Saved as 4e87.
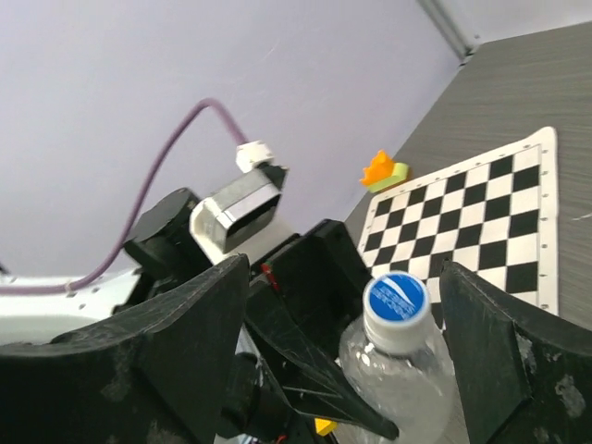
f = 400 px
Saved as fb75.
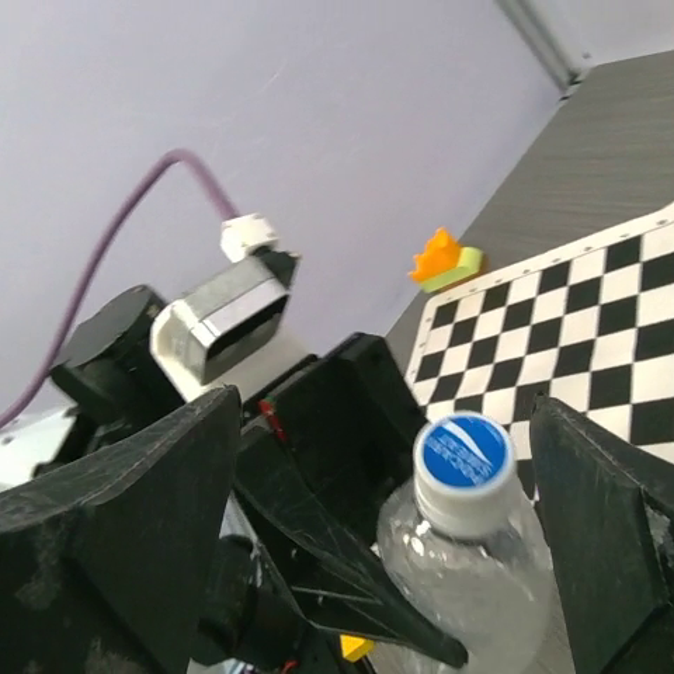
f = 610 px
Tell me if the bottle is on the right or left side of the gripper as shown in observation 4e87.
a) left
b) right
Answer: b
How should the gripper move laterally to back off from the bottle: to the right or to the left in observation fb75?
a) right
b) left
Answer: b
